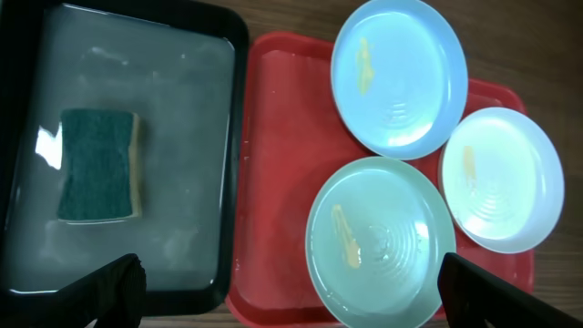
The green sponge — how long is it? The longest visible dimension of the green sponge is 0.091 meters.
